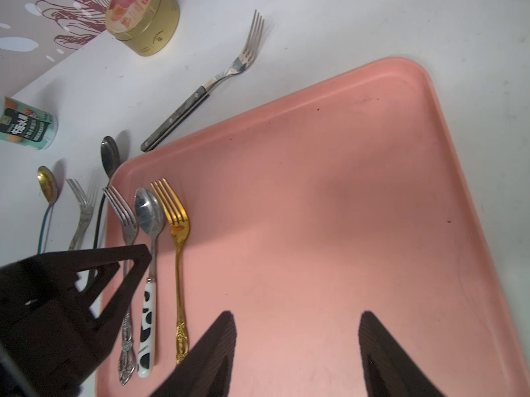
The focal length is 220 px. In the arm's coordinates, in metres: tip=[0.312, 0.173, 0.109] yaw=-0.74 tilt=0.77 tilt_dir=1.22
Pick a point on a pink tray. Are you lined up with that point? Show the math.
Pink tray: pixel (320, 188)
Where the gripper would land, going straight down: (336, 290)
Error right in the picture ~ -0.012 m
Error up in the picture ~ 0.083 m
Picture right, in the arm's axes = (cos(yaw), sin(yaw)) = (cos(-0.74), sin(-0.74)) = (0.738, -0.674)
Picture up, in the arm's axes = (-sin(yaw), cos(yaw)) = (0.674, 0.738)
Move = error right * picture right + error up * picture up = -0.012 * (0.738, -0.674) + 0.083 * (0.674, 0.738) = (0.047, 0.069) m
Target = tip + move = (0.312, 0.173) + (0.047, 0.069) = (0.359, 0.242) m
Length of the move = sqrt(0.047**2 + 0.069**2) = 0.083 m
Lined up (within 0.02 m)? 0.083 >= 0.02, so no
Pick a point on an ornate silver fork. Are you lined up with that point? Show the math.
Ornate silver fork: pixel (86, 205)
Where the gripper would land, going straight down: (336, 290)
Error right in the picture ~ -0.354 m
Error up in the picture ~ 0.085 m
Picture right, in the arm's axes = (cos(yaw), sin(yaw)) = (cos(-0.74), sin(-0.74)) = (0.738, -0.674)
Picture up, in the arm's axes = (-sin(yaw), cos(yaw)) = (0.674, 0.738)
Move = error right * picture right + error up * picture up = -0.354 * (0.738, -0.674) + 0.085 * (0.674, 0.738) = (-0.204, 0.301) m
Target = tip + move = (0.312, 0.173) + (-0.204, 0.301) = (0.108, 0.474) m
Length of the move = sqrt((-0.204)**2 + 0.301**2) = 0.364 m
Lined up (within 0.02 m)? 0.364 >= 0.02, so no
